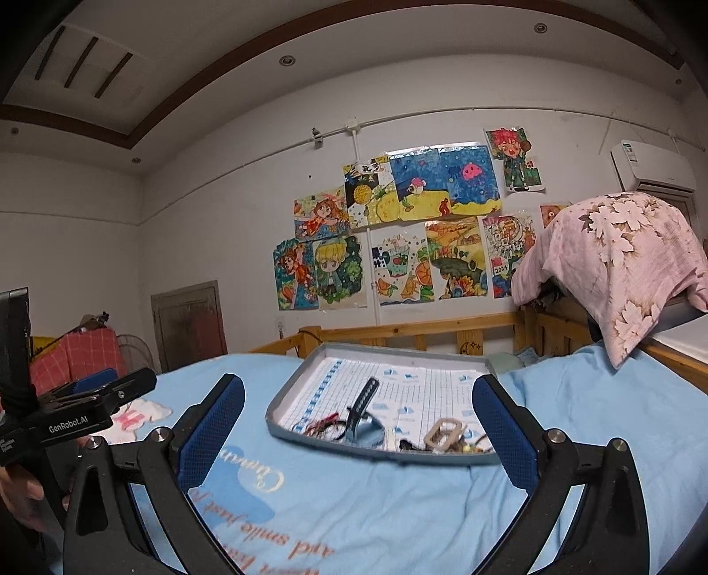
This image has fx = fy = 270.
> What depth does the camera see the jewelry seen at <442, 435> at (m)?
0.32 metres
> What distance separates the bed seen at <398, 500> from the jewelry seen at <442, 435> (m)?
0.11 metres
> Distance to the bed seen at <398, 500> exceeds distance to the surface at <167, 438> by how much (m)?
0.18 metres
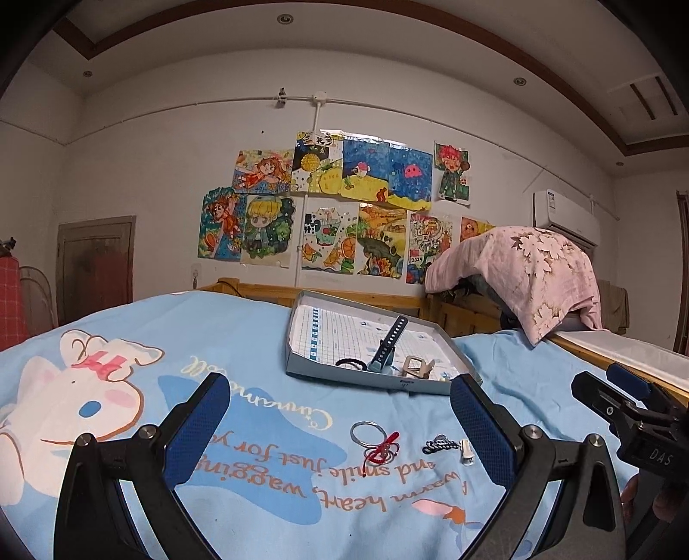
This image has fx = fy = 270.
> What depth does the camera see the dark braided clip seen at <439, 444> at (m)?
0.28 metres
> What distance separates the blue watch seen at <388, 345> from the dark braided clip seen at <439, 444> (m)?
0.16 metres
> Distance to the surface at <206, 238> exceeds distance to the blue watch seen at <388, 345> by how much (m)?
0.84 metres
